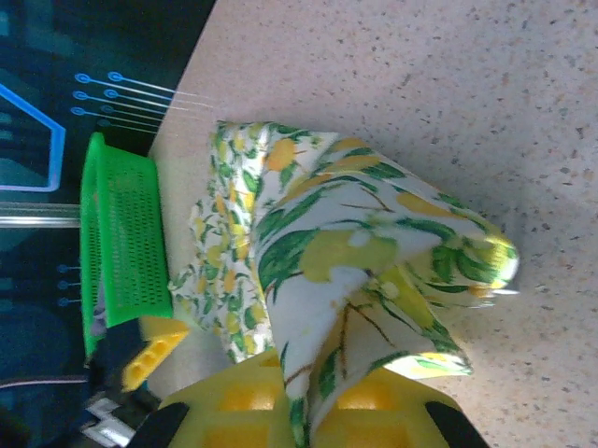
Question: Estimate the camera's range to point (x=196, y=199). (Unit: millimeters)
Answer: 489 mm.

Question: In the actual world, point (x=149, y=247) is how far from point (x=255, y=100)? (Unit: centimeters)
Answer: 32.6 cm.

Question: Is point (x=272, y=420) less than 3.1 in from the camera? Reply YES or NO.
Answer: YES.

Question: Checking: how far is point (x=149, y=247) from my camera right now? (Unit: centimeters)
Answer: 57.3 cm.

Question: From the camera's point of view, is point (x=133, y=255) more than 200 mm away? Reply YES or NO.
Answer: YES.

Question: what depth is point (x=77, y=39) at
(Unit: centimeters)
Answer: 45.8 cm.

